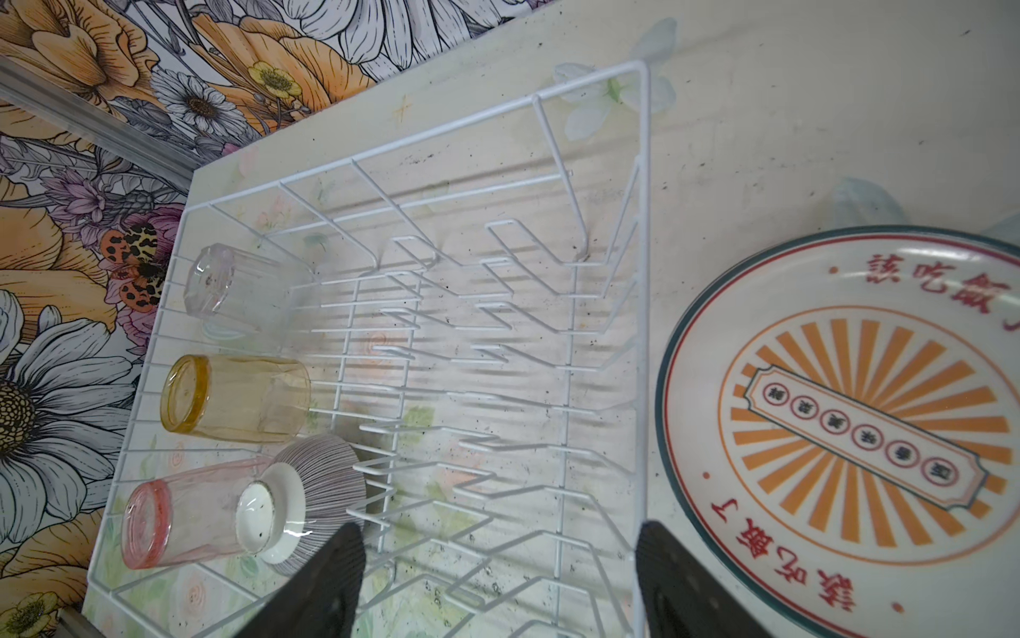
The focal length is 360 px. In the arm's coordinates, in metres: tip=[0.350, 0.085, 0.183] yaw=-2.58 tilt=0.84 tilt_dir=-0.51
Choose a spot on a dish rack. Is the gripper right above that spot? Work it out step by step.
Dish rack: pixel (469, 326)
Spot straight below the gripper: (614, 475)
Error right in the picture ≈ -0.116 m
Error up in the picture ≈ 0.113 m
Picture right, in the arm's axes = (cos(yaw), sin(yaw)) = (cos(-2.58), sin(-2.58)) = (-0.846, -0.533)
Picture up, in the arm's axes = (-sin(yaw), cos(yaw)) = (0.533, -0.846)
Move = error right · picture right + error up · picture up = -0.116 · (-0.846, -0.533) + 0.113 · (0.533, -0.846) = (0.158, -0.034) m
New position = tip + move = (0.350, 0.085) + (0.158, -0.034) = (0.508, 0.051) m
Length of the move = √(0.158² + (-0.034)²) = 0.162 m
Lined up (within 0.02 m)? 0.162 ≥ 0.02, so no
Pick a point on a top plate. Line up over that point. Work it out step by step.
Top plate: pixel (837, 400)
Spot straight below the gripper: (614, 475)
Error right in the picture ≈ 0.117 m
Error up in the picture ≈ 0.041 m
Picture right, in the arm's axes = (cos(yaw), sin(yaw)) = (cos(-2.58), sin(-2.58)) = (-0.846, -0.533)
Picture up, in the arm's axes = (-sin(yaw), cos(yaw)) = (0.533, -0.846)
Move = error right · picture right + error up · picture up = 0.117 · (-0.846, -0.533) + 0.041 · (0.533, -0.846) = (-0.077, -0.097) m
New position = tip + move = (0.350, 0.085) + (-0.077, -0.097) = (0.273, -0.012) m
Length of the move = √((-0.077)² + (-0.097)²) = 0.124 m
Lined up already (within 0.02 m)? 0.124 ≥ 0.02, so no
